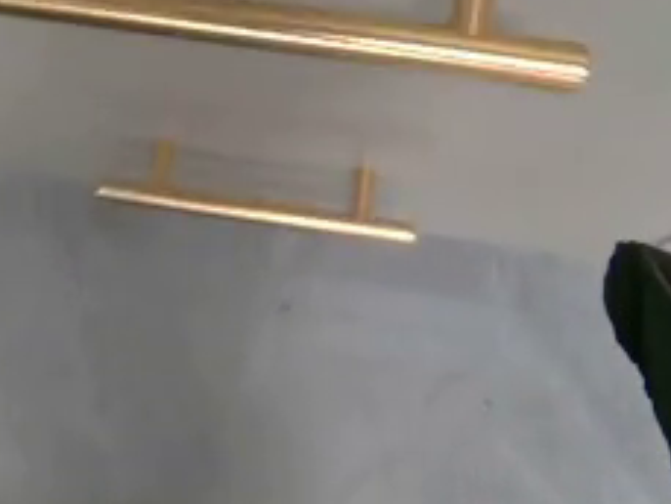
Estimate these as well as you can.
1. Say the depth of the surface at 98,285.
61.6 cm.
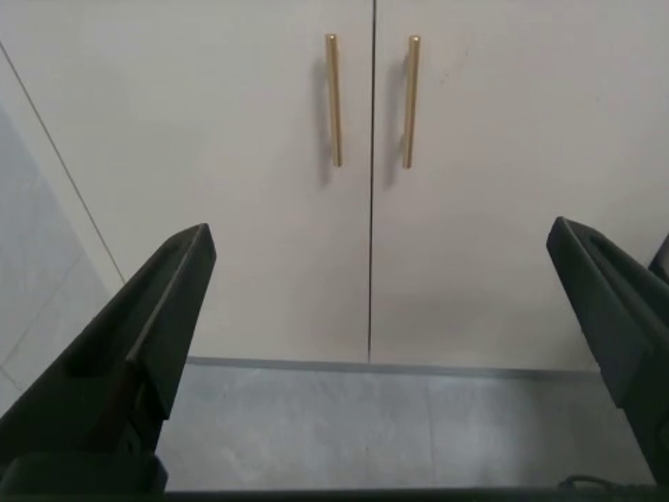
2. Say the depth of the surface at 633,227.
57.6 cm.
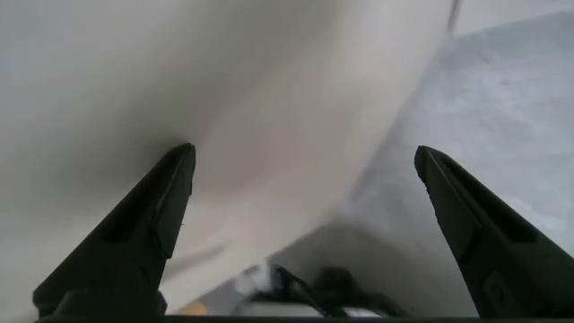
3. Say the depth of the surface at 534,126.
54.1 cm.
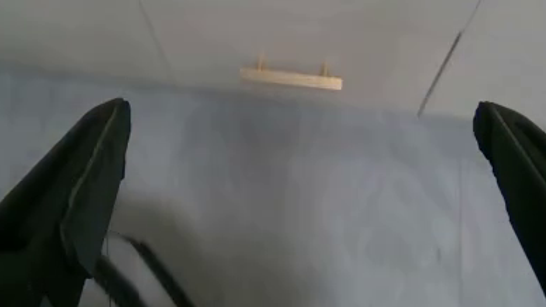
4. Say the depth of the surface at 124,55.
67.5 cm.
